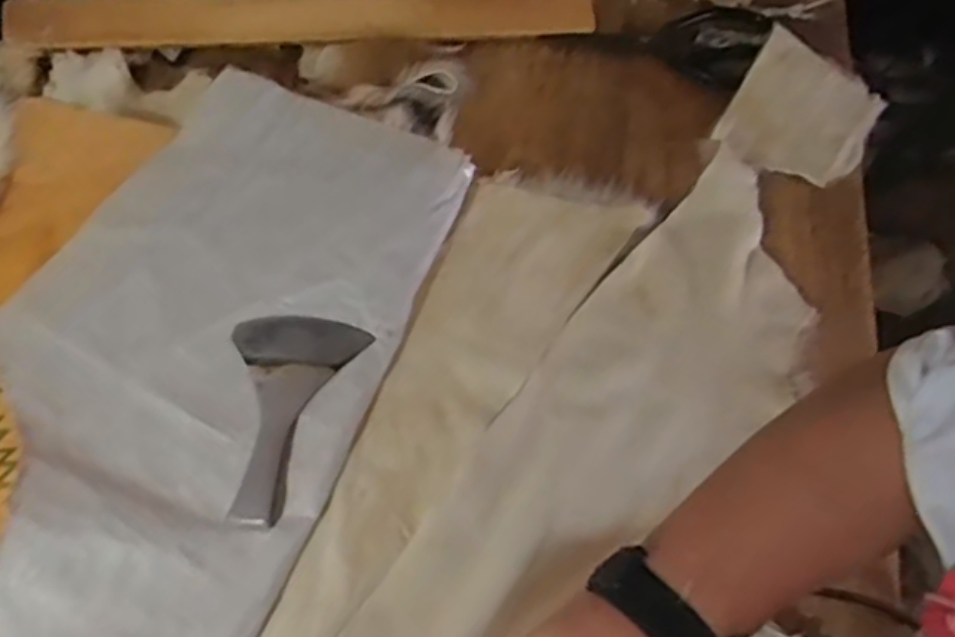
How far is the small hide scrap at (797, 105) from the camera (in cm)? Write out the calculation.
Edge pixels: (740, 85), (862, 158)
Real size ≈ 12.0 cm
Size in pixels = √((862 − 740)² + (158 − 85)²) = 142 px
Focal length ≈ 840 px
Distance = focal length × real size ÷ size in pixels = 840 × 12.0 ÷ 142 = 71.0 cm
